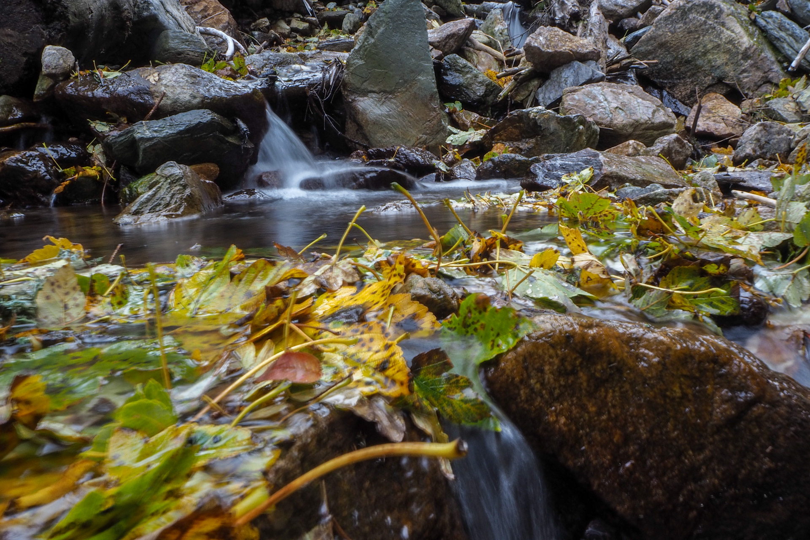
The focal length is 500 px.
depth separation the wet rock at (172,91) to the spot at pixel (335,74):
54.0 centimetres
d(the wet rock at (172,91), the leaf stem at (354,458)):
145.2 centimetres
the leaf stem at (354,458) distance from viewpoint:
22.7 centimetres
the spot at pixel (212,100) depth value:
141.9 centimetres
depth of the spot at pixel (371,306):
35.8 centimetres
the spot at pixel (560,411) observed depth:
34.2 centimetres
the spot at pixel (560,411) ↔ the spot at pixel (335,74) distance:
185.0 centimetres
